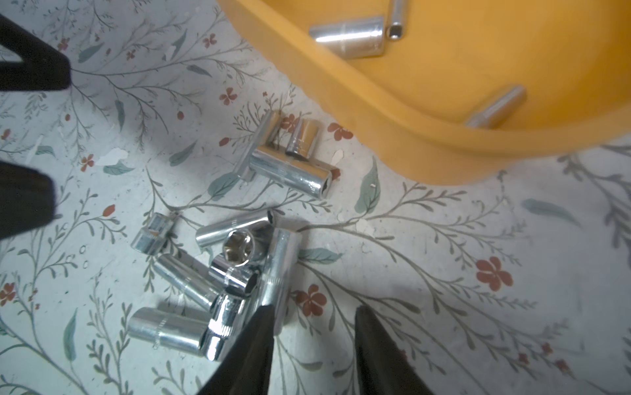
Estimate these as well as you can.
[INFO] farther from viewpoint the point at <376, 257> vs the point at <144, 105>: The point at <144, 105>
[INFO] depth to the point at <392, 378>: 6 centimetres
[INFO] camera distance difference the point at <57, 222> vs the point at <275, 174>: 5 centimetres
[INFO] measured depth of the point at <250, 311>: 12 centimetres
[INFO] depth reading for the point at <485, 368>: 10 centimetres
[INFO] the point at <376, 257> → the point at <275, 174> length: 7 centimetres
